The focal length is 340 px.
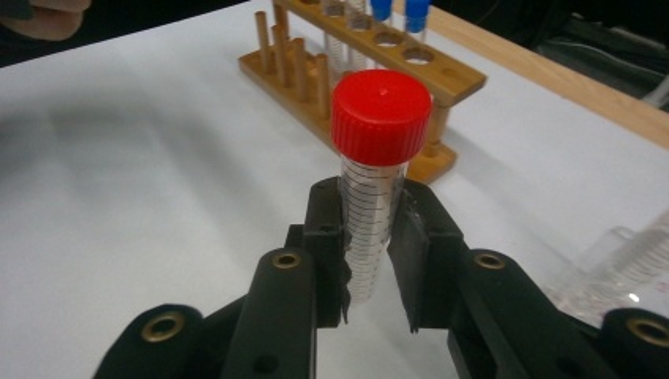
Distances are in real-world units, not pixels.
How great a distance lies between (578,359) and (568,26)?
220.8cm

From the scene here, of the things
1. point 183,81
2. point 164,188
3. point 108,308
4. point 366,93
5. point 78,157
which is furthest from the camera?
point 183,81

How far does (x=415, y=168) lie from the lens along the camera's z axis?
263mm

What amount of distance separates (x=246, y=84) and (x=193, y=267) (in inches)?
8.28

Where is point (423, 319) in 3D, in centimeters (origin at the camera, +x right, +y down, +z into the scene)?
(2.2, 3.1, 8.2)

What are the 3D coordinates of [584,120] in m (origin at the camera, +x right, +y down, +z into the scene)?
(0.240, -0.066, 0.325)

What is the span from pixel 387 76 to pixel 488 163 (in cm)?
24.8

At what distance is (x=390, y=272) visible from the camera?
0.225 meters

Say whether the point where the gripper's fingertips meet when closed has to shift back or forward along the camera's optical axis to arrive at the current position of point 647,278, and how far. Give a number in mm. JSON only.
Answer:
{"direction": "forward", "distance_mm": 29}

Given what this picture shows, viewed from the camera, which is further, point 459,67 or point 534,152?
point 534,152

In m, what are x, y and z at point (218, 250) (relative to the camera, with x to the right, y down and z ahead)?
(-0.079, 0.041, 0.235)

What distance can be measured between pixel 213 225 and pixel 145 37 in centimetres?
31.2

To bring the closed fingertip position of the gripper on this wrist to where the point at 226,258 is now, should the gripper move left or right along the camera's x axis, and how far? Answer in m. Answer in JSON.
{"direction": "left", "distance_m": 0.081}

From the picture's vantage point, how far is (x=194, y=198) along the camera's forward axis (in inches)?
10.39

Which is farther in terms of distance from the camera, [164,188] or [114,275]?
[164,188]

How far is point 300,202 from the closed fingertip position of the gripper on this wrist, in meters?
0.153

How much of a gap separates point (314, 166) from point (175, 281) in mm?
134

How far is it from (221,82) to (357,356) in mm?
298

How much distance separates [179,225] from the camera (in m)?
0.249

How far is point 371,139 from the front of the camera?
6.6 cm

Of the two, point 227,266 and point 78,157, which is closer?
point 227,266

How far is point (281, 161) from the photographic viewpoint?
289mm

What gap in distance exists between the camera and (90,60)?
1.269 ft

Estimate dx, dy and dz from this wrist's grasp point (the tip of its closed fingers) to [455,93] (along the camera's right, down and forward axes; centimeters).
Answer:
(6.5, -6.7, 9.6)

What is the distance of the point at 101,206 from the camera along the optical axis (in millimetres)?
259

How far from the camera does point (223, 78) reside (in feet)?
1.203

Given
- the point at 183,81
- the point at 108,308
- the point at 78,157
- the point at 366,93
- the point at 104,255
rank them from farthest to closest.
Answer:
the point at 183,81
the point at 78,157
the point at 104,255
the point at 108,308
the point at 366,93
